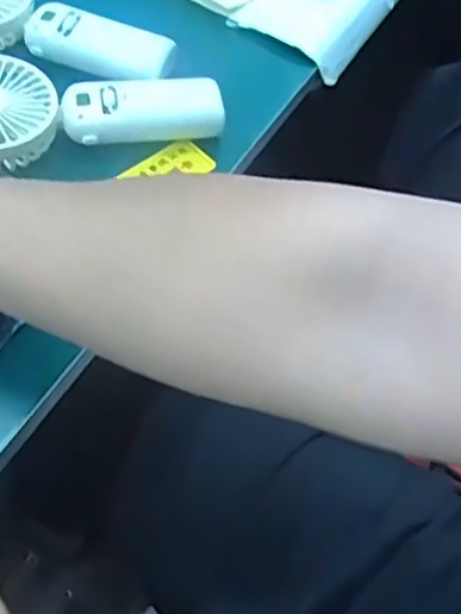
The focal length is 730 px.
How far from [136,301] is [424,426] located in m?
0.123

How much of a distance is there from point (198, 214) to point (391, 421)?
109mm

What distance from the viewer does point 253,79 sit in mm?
605

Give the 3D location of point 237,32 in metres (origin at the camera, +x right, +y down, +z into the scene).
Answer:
(0.006, -0.221, 0.573)

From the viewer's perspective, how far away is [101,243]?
11.80 inches

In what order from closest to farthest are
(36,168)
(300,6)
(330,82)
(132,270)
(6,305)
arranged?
(132,270) → (6,305) → (36,168) → (330,82) → (300,6)

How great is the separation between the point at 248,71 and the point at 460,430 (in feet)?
1.389

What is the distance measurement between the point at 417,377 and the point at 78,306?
145mm

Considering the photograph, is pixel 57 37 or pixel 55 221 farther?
pixel 57 37

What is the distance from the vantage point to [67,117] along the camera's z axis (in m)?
0.478

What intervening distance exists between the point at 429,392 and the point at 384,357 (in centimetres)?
1.9

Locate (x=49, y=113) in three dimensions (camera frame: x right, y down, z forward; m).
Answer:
(-0.120, -0.128, 0.470)

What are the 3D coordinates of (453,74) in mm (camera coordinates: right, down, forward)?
(268, -281, 871)

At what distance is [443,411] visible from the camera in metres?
0.257

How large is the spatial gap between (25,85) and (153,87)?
0.090 m

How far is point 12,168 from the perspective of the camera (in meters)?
0.472

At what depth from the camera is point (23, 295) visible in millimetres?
324

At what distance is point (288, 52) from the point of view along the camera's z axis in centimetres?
56.6

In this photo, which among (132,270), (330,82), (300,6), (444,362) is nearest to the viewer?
(444,362)

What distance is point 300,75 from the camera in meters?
0.575

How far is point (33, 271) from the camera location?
1.026 feet

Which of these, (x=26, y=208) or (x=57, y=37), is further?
(x=57, y=37)

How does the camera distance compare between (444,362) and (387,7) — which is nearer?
(444,362)
